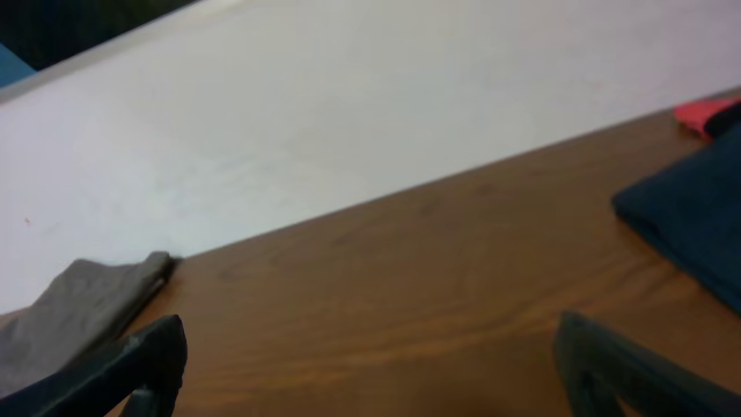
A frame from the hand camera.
Looking at this frame, should the TCP go left to align with the dark blue garment at [680, 207]?
No.
How far forward must the end effector still travel before its fingertips draw even with the dark blue garment at [680, 207]? Use millimetres. Digits only.
233
